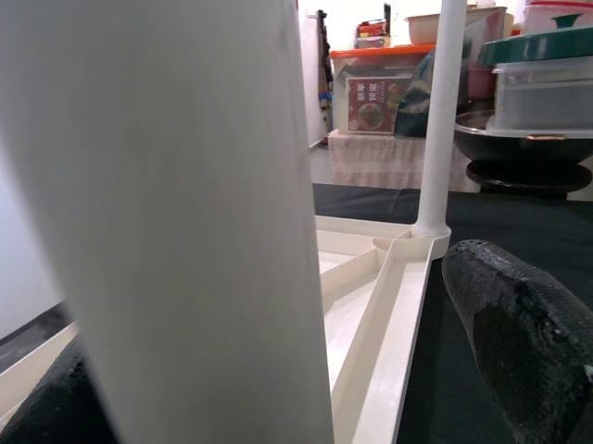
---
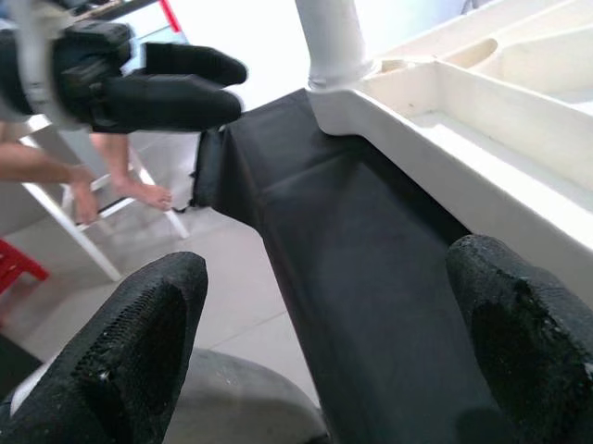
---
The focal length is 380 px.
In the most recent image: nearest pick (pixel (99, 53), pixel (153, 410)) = pixel (153, 410)
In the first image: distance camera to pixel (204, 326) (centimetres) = 6
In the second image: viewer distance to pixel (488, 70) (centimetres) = 23
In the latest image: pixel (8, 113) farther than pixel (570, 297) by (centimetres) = 15
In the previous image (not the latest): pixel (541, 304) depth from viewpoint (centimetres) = 6
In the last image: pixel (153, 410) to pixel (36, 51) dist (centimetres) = 21
